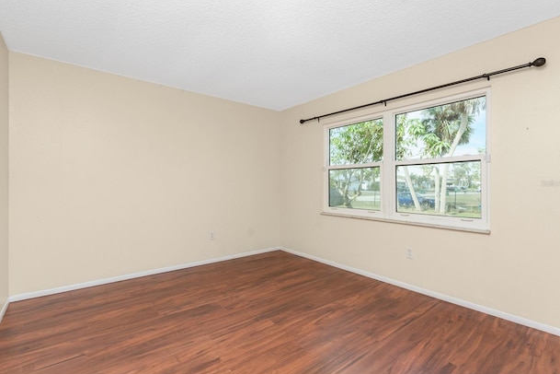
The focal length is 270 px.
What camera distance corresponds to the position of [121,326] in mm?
2316

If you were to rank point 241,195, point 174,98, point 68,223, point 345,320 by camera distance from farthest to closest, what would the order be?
1. point 241,195
2. point 174,98
3. point 68,223
4. point 345,320

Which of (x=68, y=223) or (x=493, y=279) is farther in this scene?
(x=68, y=223)

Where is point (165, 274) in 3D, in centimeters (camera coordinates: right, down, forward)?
(-154, 117, 366)

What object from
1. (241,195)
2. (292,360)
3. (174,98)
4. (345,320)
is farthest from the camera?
(241,195)

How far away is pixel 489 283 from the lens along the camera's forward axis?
8.42 feet

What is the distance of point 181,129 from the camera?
3889mm

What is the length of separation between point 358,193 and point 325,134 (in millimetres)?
1089

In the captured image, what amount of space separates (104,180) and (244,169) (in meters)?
2.02

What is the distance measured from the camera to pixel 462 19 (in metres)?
2.26

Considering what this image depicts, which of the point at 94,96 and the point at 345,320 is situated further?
the point at 94,96

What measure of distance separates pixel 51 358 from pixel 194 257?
2.17 meters

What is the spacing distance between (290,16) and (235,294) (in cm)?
277

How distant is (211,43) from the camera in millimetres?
2632

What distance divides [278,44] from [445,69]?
1.81 meters

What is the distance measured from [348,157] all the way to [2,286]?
4137 millimetres

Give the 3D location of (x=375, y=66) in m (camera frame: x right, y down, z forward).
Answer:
(1.13, -1.42, 3.16)

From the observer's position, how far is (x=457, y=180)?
2.89 meters

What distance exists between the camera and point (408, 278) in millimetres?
3164

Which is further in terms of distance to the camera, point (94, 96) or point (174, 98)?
point (174, 98)

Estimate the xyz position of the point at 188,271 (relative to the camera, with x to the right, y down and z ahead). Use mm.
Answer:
(-1271, 1173, 3777)

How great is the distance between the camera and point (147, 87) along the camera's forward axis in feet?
11.8

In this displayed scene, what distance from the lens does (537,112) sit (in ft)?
7.60
